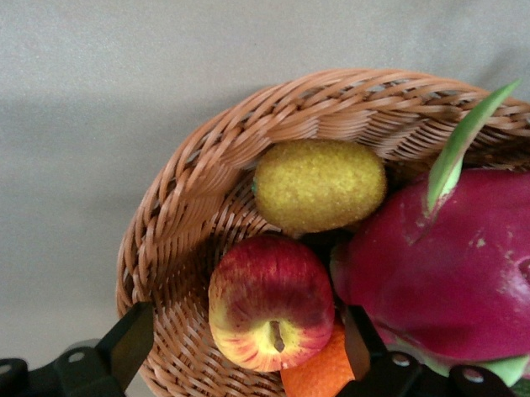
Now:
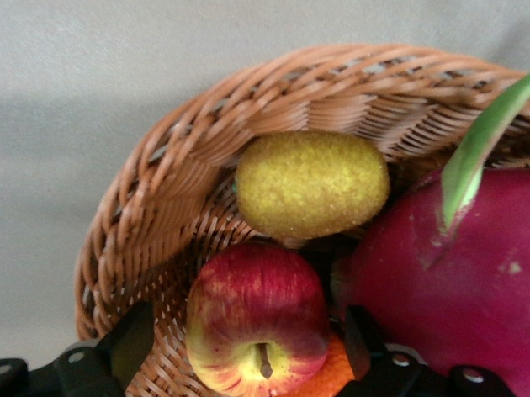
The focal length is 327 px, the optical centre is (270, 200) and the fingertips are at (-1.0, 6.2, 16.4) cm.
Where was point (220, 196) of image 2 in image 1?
[237, 194]
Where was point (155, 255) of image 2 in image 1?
[181, 245]
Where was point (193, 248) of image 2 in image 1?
[212, 241]
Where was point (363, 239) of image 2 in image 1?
[360, 228]
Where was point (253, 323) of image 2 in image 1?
[269, 303]
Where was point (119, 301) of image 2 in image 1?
[151, 285]
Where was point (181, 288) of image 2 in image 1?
[200, 276]
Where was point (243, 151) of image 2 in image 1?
[261, 156]
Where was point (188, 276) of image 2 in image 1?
[206, 266]
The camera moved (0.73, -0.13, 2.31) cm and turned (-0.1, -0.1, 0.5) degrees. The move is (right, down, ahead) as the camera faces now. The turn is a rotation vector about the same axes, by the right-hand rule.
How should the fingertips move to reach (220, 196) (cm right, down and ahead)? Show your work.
Match in image 1: (237, 194)
Lens distortion: small
With the camera's turn undone = (237, 194) rotated by (0.1, 0.1, -0.5) degrees = (238, 194)
Shift in x = 238 - 220 = 18 px
Pixels from centre = 238 - 270 = -32 px
Depth = (focal length × move right - pixels from centre × move ahead) / shift = (327 × 0.73 - (-32) × 2.31) / 18 = (238.71 - (-73.92)) / 18 = 312.63 / 18 = 17.4 cm
Right of the camera = (x - centre x) × depth / focal length = (220 - 270) × 17.4 / 327 = -2.7 cm
Down from the camera = (y - centre y) × depth / focal length = (196 - 200) × 17.4 / 327 = -0.2 cm
Offset = (right, down, depth) - fingertips = (-2.7, -0.2, 17.4) - (-1.0, 6.2, 16.4) = (-1.7, -6.4, 1.0) cm
Is that point where the fingertips would close? no
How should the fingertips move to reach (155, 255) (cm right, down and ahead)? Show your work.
Match in image 1: (181, 245)
Lens distortion: small
With the camera's turn undone = (181, 245) rotated by (0.1, 0.1, -0.5) degrees = (182, 245)
Shift in x = 182 - 155 = 27 px
Pixels from centre = 182 - 270 = -88 px
Depth = (focal length × move right - pixels from centre × move ahead) / shift = (327 × 0.73 - (-88) × 2.31) / 27 = (238.71 - (-203.28)) / 27 = 441.99 / 27 = 16.4 cm
Right of the camera = (x - centre x) × depth / focal length = (155 - 270) × 16.4 / 327 = -5.8 cm
Down from the camera = (y - centre y) × depth / focal length = (255 - 200) × 16.4 / 327 = 2.8 cm
Offset = (right, down, depth) - fingertips = (-5.8, 2.8, 16.4) - (-1.0, 6.2, 16.4) = (-4.8, -3.4, 0.0) cm
Is that point where the fingertips would close? no
